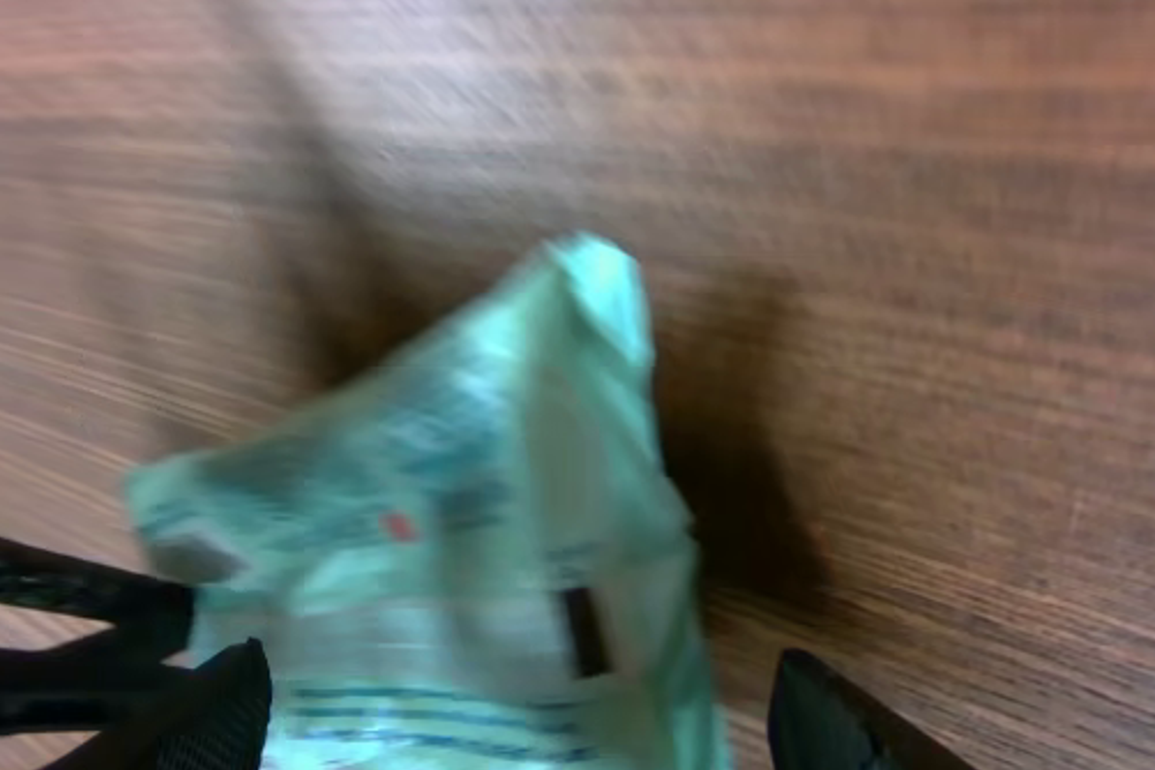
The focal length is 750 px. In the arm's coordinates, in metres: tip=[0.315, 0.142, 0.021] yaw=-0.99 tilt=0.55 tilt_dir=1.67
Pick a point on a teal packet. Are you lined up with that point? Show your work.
Teal packet: pixel (436, 538)
Where the gripper would land: (533, 668)
Error right in the image ≈ -0.017 m
Error up in the image ≈ 0.015 m
Image right, in the arm's axes = (cos(yaw), sin(yaw)) = (cos(-0.99), sin(-0.99)) = (0.549, -0.836)
Image up, in the arm's axes = (-sin(yaw), cos(yaw)) = (0.836, 0.549)
Move = error right * image right + error up * image up = -0.017 * (0.549, -0.836) + 0.015 * (0.836, 0.549) = (0.003, 0.022) m
New position = tip + move = (0.315, 0.142) + (0.003, 0.022) = (0.318, 0.164) m
Distance to move = sqrt(0.003^2 + 0.022^2) = 0.022 m
Lined up (within 0.02 m)? 0.022 >= 0.02, so no
